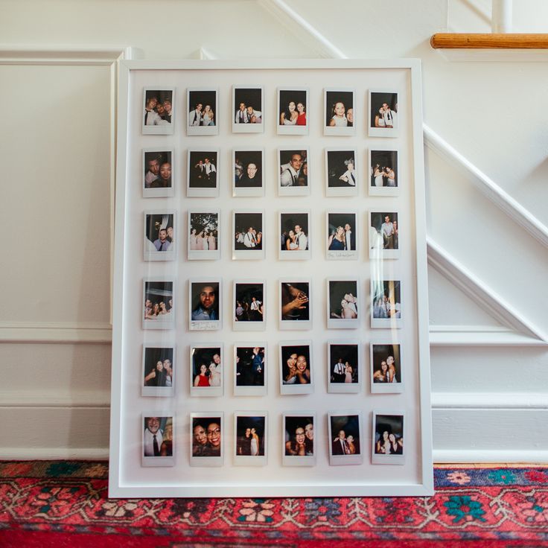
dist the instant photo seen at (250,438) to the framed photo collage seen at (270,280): 25.3 cm
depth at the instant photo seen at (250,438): 101.1 cm
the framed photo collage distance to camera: 103.4 cm
